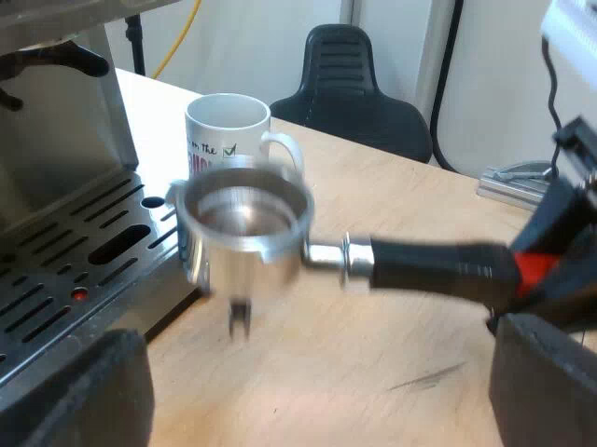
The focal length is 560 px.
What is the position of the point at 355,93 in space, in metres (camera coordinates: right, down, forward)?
(0.107, -0.313, 1.229)

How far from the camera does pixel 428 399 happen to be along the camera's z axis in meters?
0.398

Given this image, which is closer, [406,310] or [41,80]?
[41,80]

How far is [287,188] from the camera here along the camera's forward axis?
0.286 metres

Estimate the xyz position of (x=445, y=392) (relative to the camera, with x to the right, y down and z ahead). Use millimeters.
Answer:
(99, 111, 405)

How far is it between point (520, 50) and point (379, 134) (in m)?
0.435

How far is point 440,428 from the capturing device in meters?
0.380

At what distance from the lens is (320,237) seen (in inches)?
21.43

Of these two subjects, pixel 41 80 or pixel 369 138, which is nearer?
pixel 41 80

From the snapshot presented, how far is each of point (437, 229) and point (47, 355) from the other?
37.6 centimetres

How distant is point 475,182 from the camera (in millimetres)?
651

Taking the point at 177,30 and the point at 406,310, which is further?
the point at 177,30

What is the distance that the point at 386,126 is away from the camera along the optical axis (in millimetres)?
1183

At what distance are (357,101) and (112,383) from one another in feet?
3.846

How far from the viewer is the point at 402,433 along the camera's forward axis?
0.375 m

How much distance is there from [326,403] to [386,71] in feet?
3.712

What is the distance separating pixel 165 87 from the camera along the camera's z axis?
0.805 meters

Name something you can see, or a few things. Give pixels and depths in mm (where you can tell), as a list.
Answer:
- mug (229, 126)
- black chair (350, 80): 1235 mm
- espresso machine (56, 130): 436 mm
- drip tray (65, 279): 388 mm
